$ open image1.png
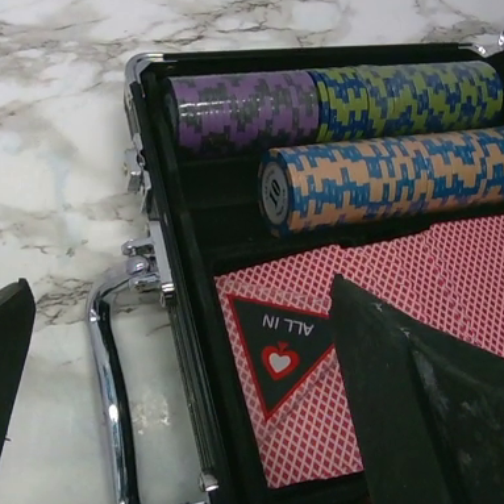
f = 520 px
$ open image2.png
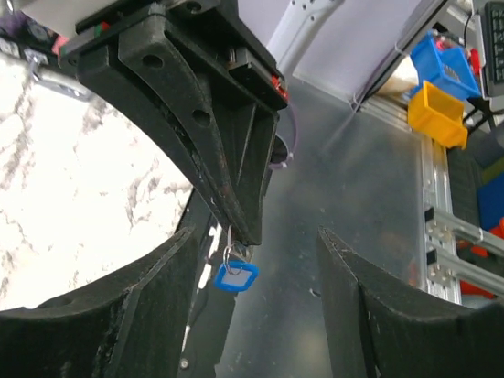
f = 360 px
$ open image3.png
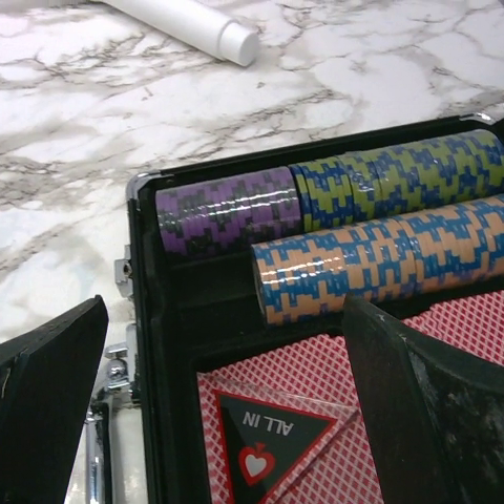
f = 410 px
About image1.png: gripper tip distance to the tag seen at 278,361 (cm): 7.2
